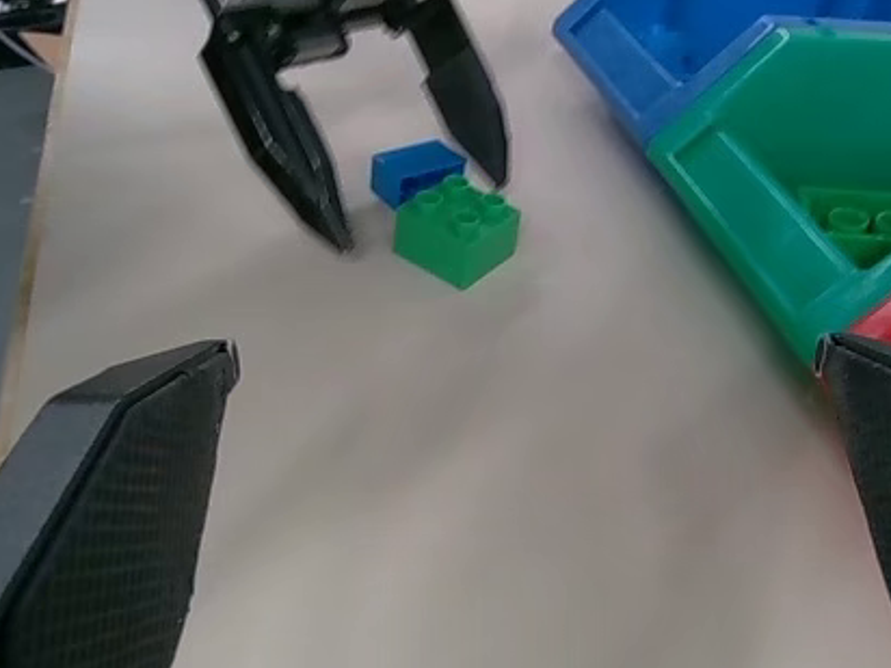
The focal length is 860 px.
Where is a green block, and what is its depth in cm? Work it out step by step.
Pixel: (457, 232)
Endpoints: (404, 203), (511, 257)
Apparent size = √((511 − 404)² + (257 − 203)²) = 120 px
True size ≈ 4.1 cm
Depth = focal length × true size / apparent size = 860 × 4.1 / 120 = 29.4 cm
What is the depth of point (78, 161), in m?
0.313
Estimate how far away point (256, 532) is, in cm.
20.2
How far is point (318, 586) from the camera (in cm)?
19.3
